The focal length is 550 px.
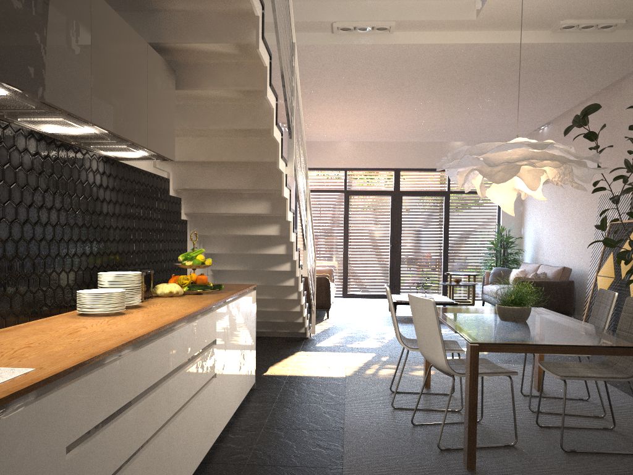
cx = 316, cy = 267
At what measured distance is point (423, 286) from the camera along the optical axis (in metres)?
9.48

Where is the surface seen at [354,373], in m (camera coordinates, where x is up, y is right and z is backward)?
(-1.01, 0.36, -5.19)

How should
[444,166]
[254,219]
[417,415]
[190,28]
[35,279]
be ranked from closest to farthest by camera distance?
[35,279], [190,28], [444,166], [417,415], [254,219]

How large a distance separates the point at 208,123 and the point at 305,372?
264 cm

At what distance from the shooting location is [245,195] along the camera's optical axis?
4475 mm

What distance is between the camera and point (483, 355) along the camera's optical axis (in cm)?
615

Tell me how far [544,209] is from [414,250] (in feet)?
9.50

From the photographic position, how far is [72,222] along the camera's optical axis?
271cm

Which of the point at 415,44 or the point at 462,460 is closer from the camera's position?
the point at 462,460

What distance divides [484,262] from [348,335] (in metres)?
5.03

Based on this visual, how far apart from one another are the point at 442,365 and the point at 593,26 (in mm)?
4425

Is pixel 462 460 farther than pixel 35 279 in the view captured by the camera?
Yes

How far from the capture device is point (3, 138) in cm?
217

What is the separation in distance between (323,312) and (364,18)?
5.29 m

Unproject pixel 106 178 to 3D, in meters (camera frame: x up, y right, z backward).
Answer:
(0.50, -1.18, -3.08)

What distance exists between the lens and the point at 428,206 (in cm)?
1222

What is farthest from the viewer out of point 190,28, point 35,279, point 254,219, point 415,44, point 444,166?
point 415,44

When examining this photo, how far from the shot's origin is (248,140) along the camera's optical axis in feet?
12.7

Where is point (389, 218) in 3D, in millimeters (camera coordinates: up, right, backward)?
(1099, 1644, -12287)

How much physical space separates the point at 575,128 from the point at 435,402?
685cm

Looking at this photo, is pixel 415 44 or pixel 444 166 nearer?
pixel 444 166

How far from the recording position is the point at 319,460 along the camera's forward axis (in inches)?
124

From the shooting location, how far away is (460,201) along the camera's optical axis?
39.9 feet
